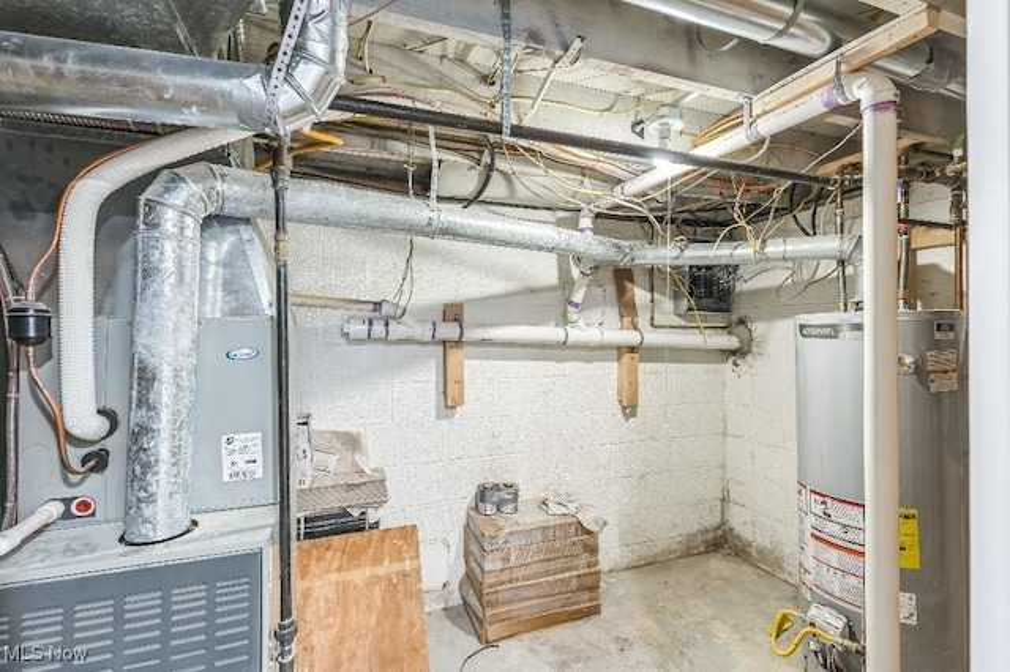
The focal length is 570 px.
the wooden crate at (527, 571) vs the yellow flexible hose at (799, 638) farther:
wooden crate
depth of the white pvc pipe at (534, 335) (meters):
2.36
point (849, 434) camera range (meters):
1.48
real distance the wooden crate at (527, 571) to the yellow flexible hose at (799, 638) (meters):
0.99
closer to viewer point (265, 456) vs point (276, 92):
point (276, 92)
point (152, 104) z distance from camera (meters):
1.08
3D dist point (276, 92) to the white pvc pipe at (534, 335) (meters):
1.47
